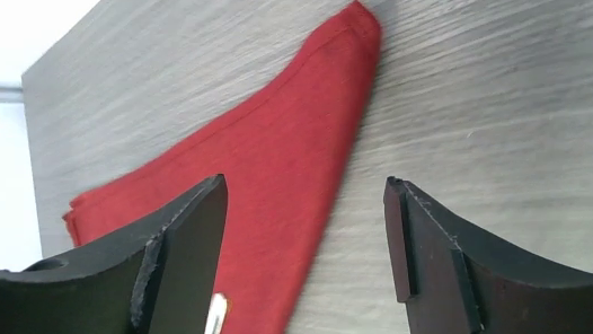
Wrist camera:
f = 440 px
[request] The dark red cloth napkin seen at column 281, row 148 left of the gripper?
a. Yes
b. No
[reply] a
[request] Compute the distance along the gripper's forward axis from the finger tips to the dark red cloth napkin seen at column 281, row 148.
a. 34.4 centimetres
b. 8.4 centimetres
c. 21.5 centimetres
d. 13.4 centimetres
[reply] b
